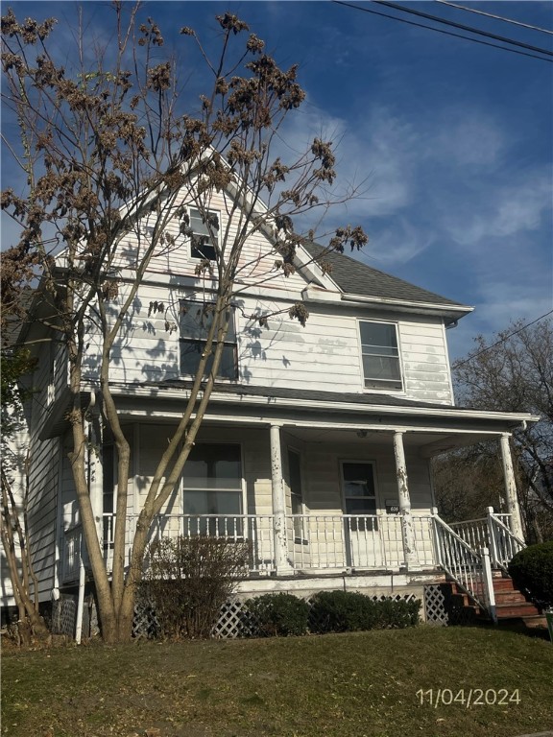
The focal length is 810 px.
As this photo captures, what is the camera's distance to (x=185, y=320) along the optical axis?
16.4 metres

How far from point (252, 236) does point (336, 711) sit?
11.5 meters

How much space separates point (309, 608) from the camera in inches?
506

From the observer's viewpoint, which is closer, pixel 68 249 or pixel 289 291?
pixel 68 249

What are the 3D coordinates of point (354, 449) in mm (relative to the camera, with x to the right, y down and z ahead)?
(1683, 1745, 17391)

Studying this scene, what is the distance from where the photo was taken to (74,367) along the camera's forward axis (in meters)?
13.2

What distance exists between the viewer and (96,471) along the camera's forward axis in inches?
529

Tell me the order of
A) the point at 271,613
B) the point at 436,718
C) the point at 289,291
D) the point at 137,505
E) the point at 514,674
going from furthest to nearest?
the point at 289,291 > the point at 137,505 > the point at 271,613 > the point at 514,674 > the point at 436,718

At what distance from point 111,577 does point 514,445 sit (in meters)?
21.3

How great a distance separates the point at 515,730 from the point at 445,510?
29720 millimetres

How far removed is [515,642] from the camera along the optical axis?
1155 cm

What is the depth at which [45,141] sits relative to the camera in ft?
42.5

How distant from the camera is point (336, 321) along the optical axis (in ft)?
59.3

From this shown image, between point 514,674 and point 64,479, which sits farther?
point 64,479

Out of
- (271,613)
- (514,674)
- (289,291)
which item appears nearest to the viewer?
(514,674)

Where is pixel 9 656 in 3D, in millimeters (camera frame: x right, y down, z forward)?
(-3451, 3724, 10438)

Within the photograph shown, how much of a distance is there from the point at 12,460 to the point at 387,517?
9864mm

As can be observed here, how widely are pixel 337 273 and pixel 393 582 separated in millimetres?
8185

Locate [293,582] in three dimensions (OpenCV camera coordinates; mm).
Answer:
(282, 3597, 13555)

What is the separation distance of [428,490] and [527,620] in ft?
16.5

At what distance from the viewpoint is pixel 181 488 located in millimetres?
15125

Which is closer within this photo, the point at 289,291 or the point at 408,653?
the point at 408,653

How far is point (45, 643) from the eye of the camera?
12938 millimetres
